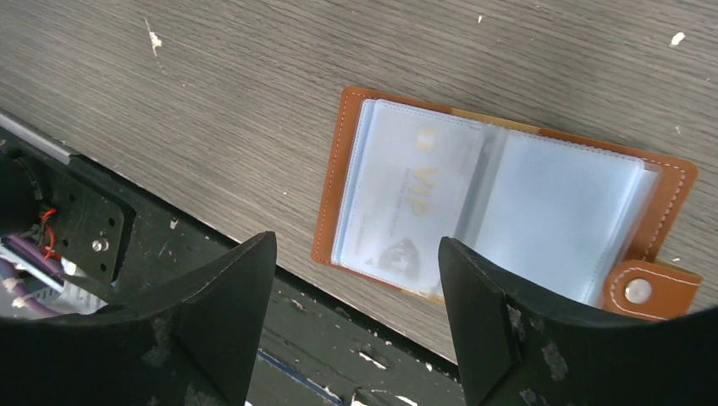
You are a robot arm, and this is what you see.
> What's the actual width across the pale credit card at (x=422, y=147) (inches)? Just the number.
2.2
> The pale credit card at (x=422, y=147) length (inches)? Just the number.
3.7
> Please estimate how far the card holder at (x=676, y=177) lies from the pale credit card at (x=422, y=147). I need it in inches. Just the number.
4.0
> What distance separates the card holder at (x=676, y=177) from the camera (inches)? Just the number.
5.4
